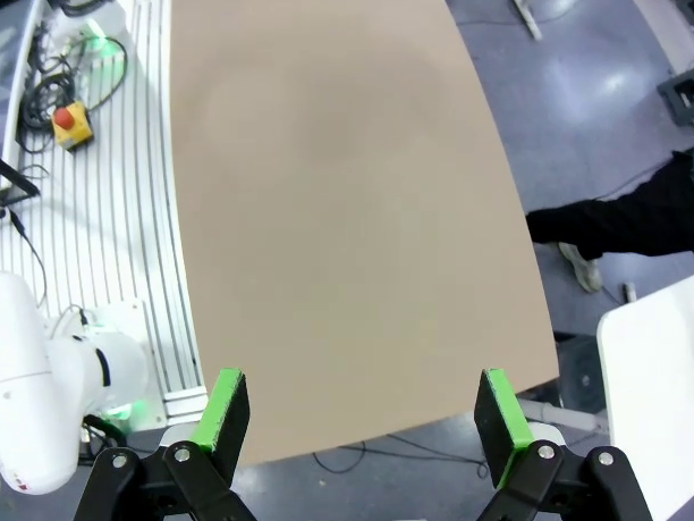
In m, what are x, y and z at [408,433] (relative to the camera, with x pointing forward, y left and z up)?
(1.488, -0.240, -0.667)

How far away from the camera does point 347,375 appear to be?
2.010ft

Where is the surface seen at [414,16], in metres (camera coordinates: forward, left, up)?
(0.767, -0.143, 0.523)

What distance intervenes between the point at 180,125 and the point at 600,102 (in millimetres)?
2330

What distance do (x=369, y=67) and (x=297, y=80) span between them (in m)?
0.14

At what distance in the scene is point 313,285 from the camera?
2.071ft

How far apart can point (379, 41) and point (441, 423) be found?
1367 millimetres

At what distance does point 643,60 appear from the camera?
2163mm

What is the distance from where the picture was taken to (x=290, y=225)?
643mm

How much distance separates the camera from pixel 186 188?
0.63 meters

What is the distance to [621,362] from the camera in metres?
0.70

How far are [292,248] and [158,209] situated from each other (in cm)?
32.0

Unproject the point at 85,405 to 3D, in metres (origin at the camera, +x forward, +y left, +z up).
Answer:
(0.432, 0.338, -0.184)

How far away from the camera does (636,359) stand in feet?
2.34

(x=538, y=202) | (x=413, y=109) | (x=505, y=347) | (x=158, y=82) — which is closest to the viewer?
(x=505, y=347)

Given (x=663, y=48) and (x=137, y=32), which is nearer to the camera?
(x=137, y=32)

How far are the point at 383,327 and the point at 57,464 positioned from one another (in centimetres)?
49.8

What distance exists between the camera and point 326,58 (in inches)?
27.98

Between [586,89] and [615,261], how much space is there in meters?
1.03

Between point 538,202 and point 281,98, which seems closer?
point 281,98

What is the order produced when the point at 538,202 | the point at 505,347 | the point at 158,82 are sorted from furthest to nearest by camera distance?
1. the point at 538,202
2. the point at 158,82
3. the point at 505,347

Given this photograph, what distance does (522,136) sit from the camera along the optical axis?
71.63 inches

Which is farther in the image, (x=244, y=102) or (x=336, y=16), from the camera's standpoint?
(x=336, y=16)
